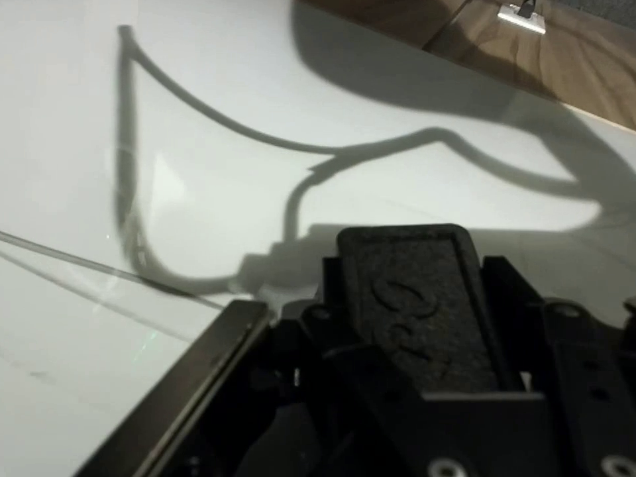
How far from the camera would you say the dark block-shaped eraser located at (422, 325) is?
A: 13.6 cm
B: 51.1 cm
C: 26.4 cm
A
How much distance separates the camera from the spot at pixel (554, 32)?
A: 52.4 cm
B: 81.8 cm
B
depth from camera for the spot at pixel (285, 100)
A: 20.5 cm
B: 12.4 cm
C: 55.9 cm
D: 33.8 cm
D
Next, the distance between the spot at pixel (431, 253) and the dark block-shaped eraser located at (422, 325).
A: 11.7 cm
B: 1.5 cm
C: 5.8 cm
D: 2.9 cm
D
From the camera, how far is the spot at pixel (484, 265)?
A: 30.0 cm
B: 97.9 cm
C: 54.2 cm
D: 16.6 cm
D
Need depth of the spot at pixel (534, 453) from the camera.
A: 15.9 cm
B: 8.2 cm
B
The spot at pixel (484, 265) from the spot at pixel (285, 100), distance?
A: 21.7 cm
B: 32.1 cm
A
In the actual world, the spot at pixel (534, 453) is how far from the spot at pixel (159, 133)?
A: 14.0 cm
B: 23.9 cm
B
